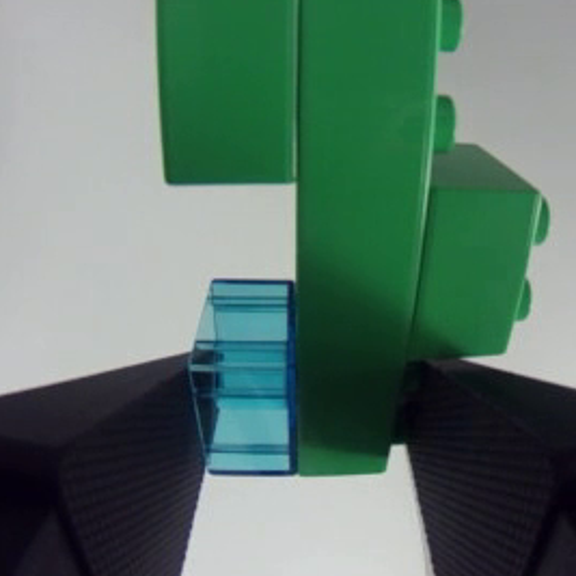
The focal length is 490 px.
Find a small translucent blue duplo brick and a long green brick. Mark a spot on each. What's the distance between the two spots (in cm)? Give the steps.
Small translucent blue duplo brick: pixel (244, 337), depth ≈ 11.3 cm
Long green brick: pixel (369, 3), depth ≈ 7.7 cm
Offset across the image ≈ 6.9 cm
Depth offset = 11.3 − 7.7 = 3.6 cm
Total distance = √(offset across the image² + depth offset²) = √(6.9² + 3.6²) = 7.8 cm
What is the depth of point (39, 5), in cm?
23.7
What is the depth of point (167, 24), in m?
0.082
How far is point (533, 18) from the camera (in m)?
0.609
